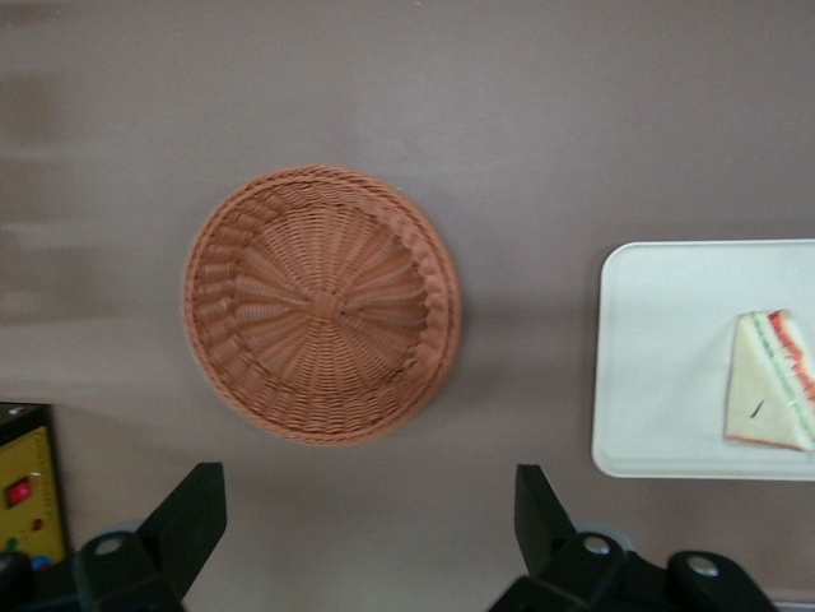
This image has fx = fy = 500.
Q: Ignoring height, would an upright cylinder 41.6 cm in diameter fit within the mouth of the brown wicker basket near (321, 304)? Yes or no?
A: no
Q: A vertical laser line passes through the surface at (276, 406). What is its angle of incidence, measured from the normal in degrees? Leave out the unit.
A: 55
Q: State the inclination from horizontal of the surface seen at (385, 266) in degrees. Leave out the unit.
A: 2
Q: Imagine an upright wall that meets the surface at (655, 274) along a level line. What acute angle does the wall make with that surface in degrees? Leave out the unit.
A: 89
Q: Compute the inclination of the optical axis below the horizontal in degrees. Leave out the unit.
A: 78
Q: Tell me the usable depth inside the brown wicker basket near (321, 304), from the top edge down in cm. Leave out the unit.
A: 4.6
